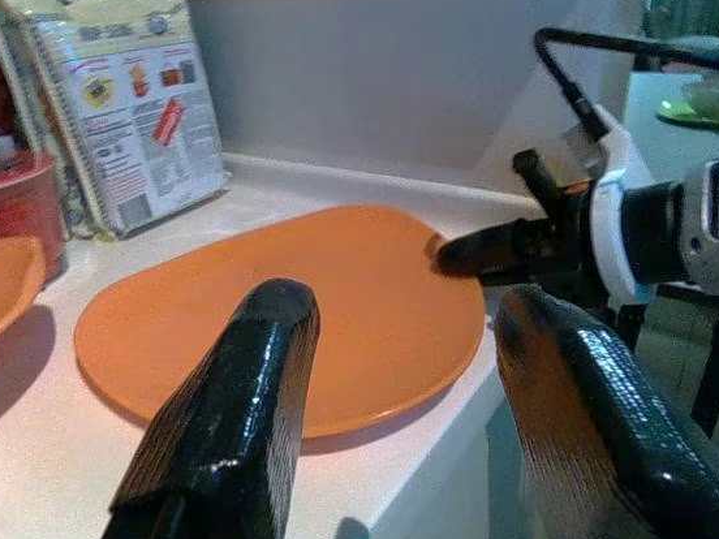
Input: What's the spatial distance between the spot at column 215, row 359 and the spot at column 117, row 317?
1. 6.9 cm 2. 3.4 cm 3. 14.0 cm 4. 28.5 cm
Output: 4.
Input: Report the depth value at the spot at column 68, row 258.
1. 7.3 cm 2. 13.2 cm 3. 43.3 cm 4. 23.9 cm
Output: 3.
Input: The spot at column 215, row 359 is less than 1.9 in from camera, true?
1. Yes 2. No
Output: 2.
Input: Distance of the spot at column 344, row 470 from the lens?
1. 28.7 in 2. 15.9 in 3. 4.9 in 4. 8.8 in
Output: 4.
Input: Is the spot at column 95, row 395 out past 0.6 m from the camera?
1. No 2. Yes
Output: 1.
